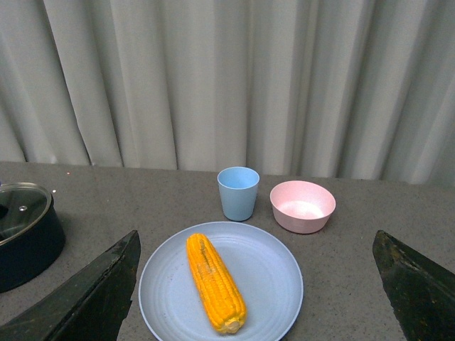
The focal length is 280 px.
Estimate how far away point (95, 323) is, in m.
0.07
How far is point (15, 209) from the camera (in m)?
0.50
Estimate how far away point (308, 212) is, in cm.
55.6
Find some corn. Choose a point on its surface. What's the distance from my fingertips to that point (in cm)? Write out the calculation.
Where the fingertips would meet: pixel (250, 237), depth ≈ 10.0 cm
Corn: pixel (223, 303), depth ≈ 33.3 cm
Ahead = object depth - fingertip depth = 33.3 - 10.0 = 23.3 cm
Right of the fingertips ≈ -1.3 cm
Down from the fingertips ≈ 13.1 cm
Distance = √(ahead² + right² + down²) = √(23.3² + (-1.3)² + 13.1²) = 26.8 cm
